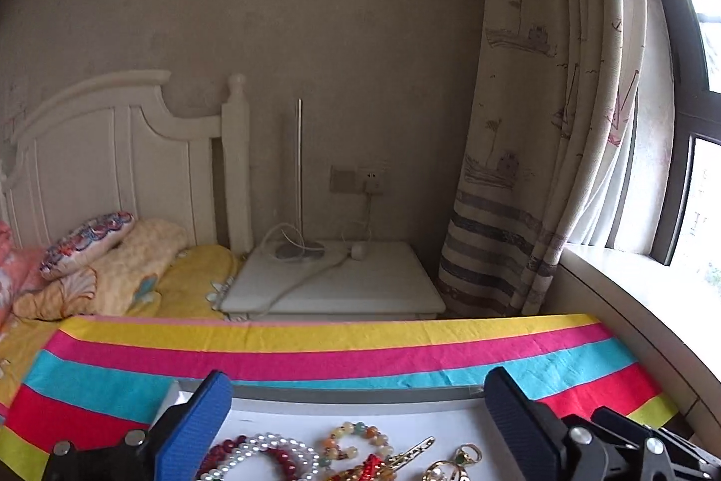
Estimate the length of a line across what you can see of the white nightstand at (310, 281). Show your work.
Real size ~ 51.3 cm
Edge pixels: (234, 282), (429, 280)
Size in the image = sqrt((429 - 234)**2 + (282 - 280)**2) = 195 px
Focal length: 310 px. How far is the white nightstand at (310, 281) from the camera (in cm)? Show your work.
Depth = focal length * real size / size in the image = 310 * 51.3 / 195 = 81.6 cm
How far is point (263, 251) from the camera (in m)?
0.93
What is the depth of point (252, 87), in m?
0.77
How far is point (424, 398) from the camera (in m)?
0.25
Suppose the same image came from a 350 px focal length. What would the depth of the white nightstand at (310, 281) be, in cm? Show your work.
Depth = focal length * real size / size in the image = 350 * 51.3 / 195 = 92.1 cm
